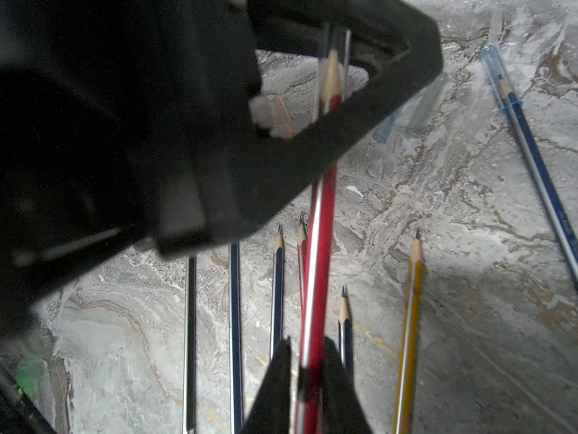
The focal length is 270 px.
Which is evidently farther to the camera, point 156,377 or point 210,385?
point 156,377

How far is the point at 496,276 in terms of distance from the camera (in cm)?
14.2

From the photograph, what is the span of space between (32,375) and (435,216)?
0.401 m

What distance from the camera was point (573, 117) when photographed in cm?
14.4

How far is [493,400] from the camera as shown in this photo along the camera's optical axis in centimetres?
12.9

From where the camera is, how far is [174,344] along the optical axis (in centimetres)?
22.9

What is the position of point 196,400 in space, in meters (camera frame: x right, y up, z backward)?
(-0.065, -0.122, -0.205)

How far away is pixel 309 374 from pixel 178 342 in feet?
0.592

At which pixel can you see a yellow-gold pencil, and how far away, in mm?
(410, 321), 151 mm

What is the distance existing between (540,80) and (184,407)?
314 millimetres

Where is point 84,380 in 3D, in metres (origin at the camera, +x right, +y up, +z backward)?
(-0.181, -0.135, -0.263)

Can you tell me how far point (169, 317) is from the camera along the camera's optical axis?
239 millimetres

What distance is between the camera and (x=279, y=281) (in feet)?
0.653

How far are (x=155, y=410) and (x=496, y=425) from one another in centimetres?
22.3

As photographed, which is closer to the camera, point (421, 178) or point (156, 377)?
point (421, 178)

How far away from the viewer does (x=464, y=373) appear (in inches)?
5.41

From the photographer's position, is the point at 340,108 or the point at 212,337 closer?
the point at 340,108

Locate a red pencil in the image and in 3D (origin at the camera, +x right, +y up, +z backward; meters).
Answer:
[321, 216], at (0.010, 0.000, -0.079)

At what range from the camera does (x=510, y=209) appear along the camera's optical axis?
0.481ft
